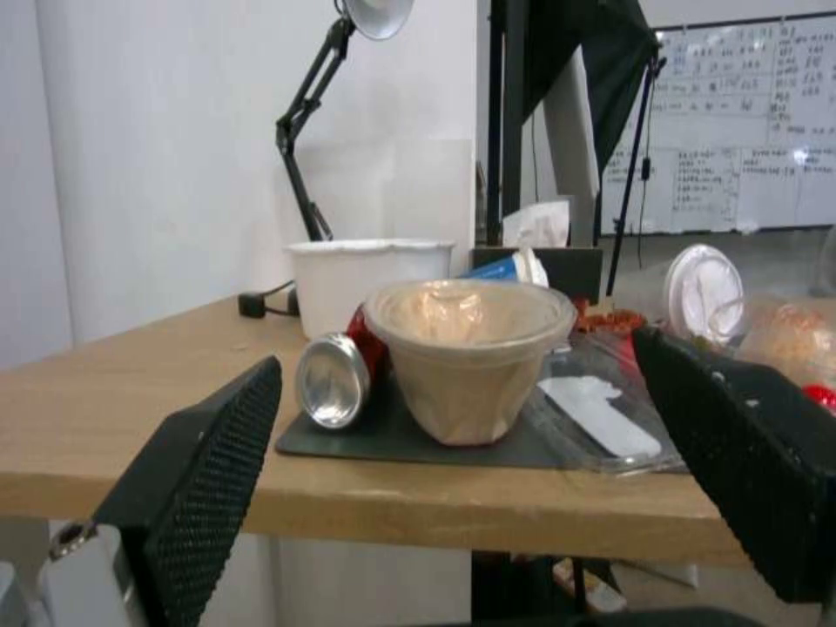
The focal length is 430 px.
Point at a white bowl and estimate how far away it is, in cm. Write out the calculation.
Pixel: (338, 273)
Endpoints: (297, 292), (450, 263)
Size in the image = √((450 − 297)² + (292 − 263)²) = 156 px
True size ≈ 18.1 cm
Distance from the camera = focal length × true size / size in the image = 430 × 18.1 / 156 = 49.9 cm
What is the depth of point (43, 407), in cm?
33.8
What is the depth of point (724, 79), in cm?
236.0
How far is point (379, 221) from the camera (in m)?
0.863
